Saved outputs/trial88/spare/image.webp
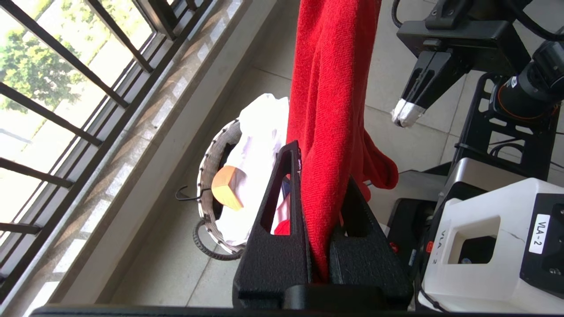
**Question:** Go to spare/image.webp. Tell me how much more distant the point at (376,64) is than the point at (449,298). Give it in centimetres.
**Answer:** ~79.4 cm

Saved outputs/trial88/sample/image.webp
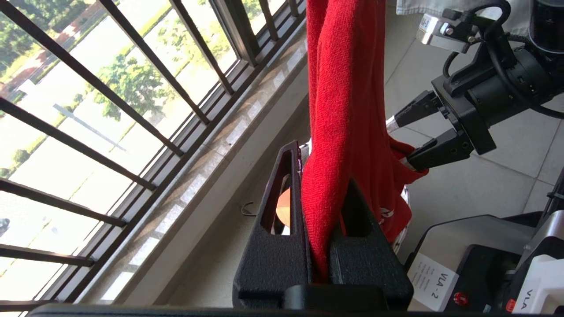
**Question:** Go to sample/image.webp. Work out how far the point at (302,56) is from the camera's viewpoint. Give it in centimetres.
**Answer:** ~111.2 cm

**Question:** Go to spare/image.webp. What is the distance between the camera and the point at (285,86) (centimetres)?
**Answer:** ~124.5 cm

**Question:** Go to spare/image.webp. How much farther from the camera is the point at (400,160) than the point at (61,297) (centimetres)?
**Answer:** ~27.4 cm

